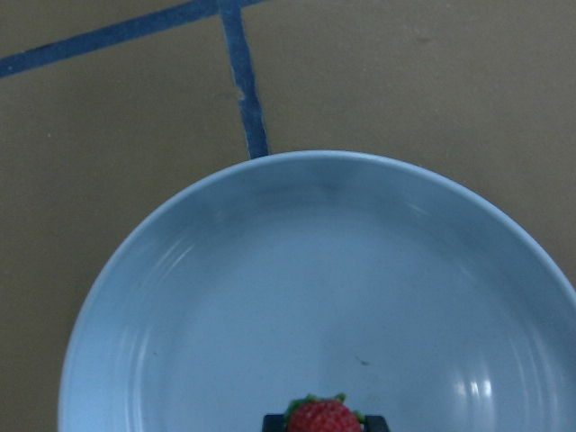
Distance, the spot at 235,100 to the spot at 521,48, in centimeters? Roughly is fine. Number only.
12

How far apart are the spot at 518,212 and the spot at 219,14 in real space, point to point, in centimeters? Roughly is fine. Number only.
15

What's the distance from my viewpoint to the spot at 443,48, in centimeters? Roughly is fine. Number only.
17

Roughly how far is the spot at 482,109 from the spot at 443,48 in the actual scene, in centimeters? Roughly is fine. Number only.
3

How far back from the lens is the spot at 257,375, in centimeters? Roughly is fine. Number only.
17

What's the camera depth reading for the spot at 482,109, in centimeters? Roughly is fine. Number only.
17

